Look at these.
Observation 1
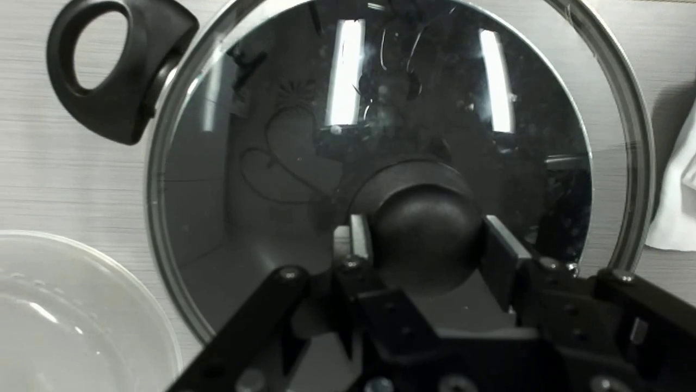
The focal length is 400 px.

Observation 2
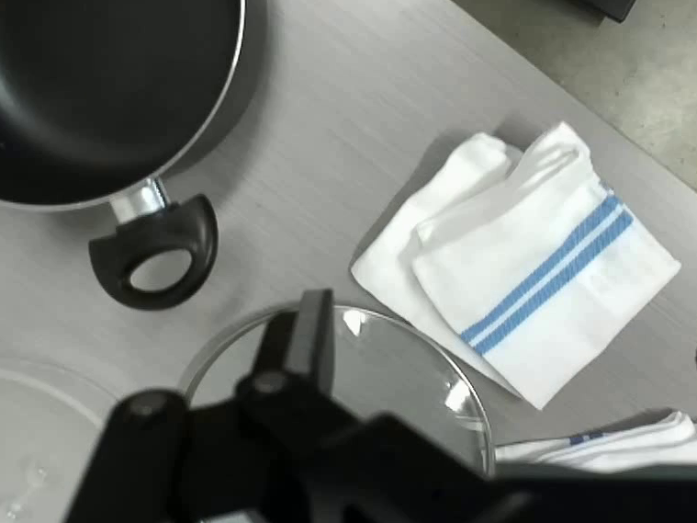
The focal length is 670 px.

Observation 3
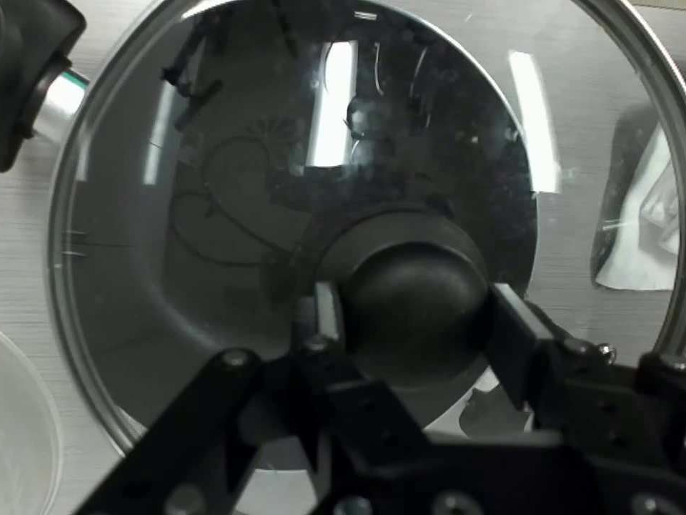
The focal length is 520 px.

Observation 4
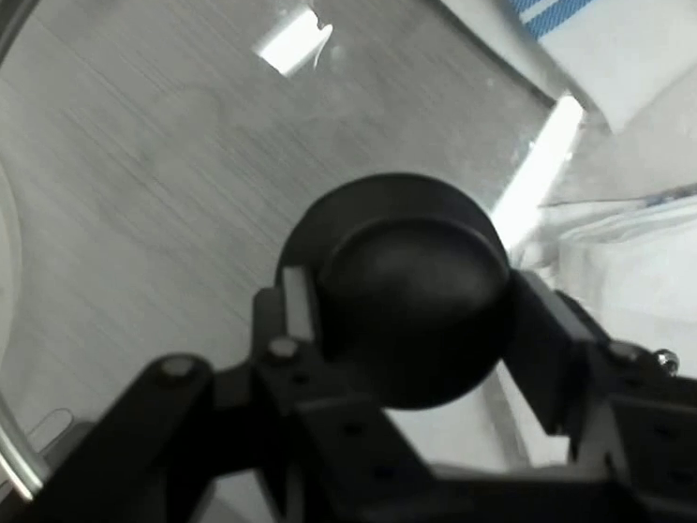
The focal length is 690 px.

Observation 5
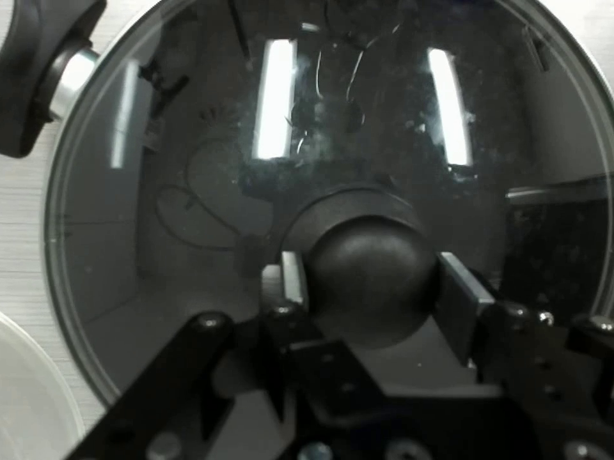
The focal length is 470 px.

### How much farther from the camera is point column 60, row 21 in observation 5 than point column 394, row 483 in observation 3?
10.9 cm

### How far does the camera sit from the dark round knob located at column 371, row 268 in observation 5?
15.0 cm

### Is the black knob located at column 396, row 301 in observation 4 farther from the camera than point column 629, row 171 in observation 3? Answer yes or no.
no

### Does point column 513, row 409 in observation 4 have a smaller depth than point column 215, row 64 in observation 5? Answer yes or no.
no

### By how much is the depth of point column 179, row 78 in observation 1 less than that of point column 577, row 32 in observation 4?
14.0 cm

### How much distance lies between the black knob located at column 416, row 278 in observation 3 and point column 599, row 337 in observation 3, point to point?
34.0 cm

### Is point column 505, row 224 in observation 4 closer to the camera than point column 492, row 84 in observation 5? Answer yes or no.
no

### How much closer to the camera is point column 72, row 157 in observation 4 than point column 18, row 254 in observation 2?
18.8 cm

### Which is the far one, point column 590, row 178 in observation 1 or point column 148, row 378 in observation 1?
point column 148, row 378 in observation 1

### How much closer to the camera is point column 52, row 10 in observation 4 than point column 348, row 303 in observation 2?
17.9 cm

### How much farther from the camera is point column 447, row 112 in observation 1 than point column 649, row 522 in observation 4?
10.9 cm

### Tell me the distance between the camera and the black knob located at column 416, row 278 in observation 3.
14.8 cm

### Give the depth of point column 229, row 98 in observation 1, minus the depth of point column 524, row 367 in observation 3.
4.8 cm

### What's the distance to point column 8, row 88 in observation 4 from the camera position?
33.5 cm

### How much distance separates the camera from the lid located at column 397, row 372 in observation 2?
51.0 cm

